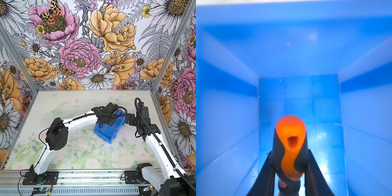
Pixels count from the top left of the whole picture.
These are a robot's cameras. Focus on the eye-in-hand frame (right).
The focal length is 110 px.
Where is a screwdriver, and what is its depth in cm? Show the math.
Location: (290, 144)
Opposite edges: (271, 155), (307, 155)
Size in pixels = 307 - 271 = 36 px
Real size ≈ 2.3 cm
Depth = focal length * real size / size in pixels = 110 * 2.3 / 36 = 7.0 cm
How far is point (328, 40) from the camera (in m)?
0.079
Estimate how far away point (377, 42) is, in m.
0.083
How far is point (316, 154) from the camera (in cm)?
16.2
